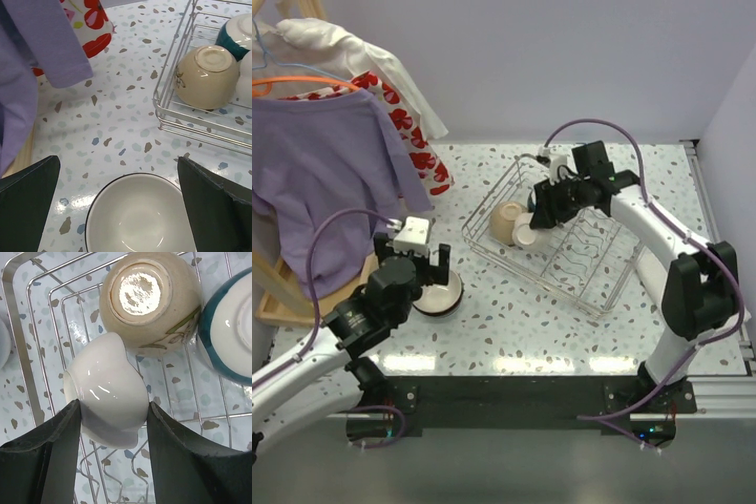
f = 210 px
1. What distance is there between the tan bowl at (148, 299) and the dish rack at (23, 357)?
That's roughly 14.2 cm.
2. Depth-wise, point (139, 411) or the tan bowl at (148, 299): which comes first?
Closer: point (139, 411)
3. Depth estimate for the dish rack at (23, 357), please.
About 21.5 cm.
4. So how much further back is point (84, 436) than the teal bowl at (243, 325), then?
Point (84, 436) sits 15.7 cm further back.
5. Kindly provide the distance between point (152, 301) and point (14, 421).
Roughly 32.8 cm in a straight line.
6. Along the viewing direction, how far away is the white bowl at (104, 384)?
I'd say 14.0 cm.
7. what is distance between the white bowl at (104, 384) and point (202, 389)
The distance is about 17.0 cm.
